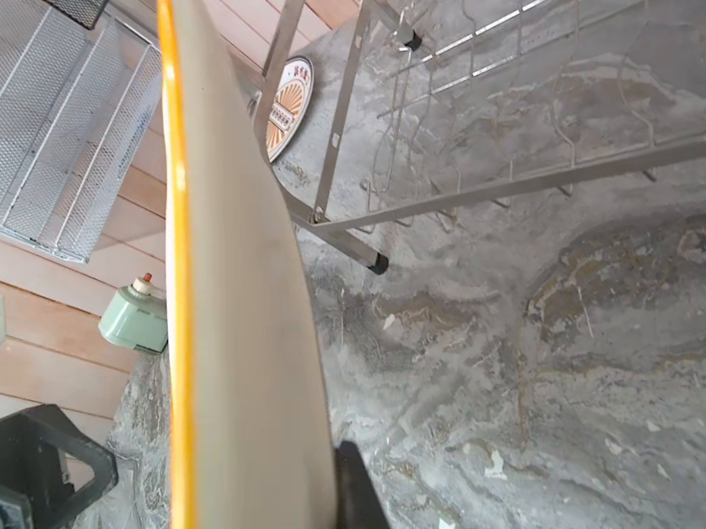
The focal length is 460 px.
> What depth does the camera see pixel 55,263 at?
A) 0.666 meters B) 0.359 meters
A)
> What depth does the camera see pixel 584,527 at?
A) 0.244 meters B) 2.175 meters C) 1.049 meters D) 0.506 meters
A)
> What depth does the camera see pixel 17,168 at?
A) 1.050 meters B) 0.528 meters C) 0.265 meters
B)
